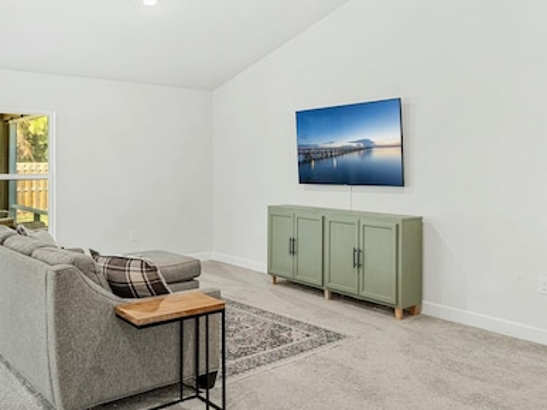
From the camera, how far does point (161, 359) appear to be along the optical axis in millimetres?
3038

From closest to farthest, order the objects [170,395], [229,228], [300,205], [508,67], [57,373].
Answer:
[57,373]
[170,395]
[508,67]
[300,205]
[229,228]

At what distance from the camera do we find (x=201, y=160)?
7.34 meters

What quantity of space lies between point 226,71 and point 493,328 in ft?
13.8

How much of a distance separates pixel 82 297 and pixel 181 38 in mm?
3587

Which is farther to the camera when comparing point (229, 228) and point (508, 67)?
point (229, 228)

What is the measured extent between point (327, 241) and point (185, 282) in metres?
1.63

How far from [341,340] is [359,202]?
1.69 meters

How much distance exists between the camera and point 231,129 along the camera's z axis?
706 cm

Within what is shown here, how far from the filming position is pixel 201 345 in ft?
10.4

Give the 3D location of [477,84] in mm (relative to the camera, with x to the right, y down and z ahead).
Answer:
(1647, -979, 4353)

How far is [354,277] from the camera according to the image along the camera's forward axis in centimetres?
500

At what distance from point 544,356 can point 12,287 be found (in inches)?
136

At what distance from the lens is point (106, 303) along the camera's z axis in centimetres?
281

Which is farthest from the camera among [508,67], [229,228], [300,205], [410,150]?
[229,228]

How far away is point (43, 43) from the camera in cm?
518

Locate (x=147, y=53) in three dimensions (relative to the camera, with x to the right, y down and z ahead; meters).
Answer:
(-1.37, -1.65, 5.82)

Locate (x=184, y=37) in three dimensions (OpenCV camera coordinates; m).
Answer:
(-0.92, -1.74, 5.55)

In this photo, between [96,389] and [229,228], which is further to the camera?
[229,228]

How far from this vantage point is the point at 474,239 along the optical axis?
4463mm

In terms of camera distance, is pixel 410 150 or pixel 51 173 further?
pixel 51 173

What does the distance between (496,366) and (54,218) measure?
15.5 ft

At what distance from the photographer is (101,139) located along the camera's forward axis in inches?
253
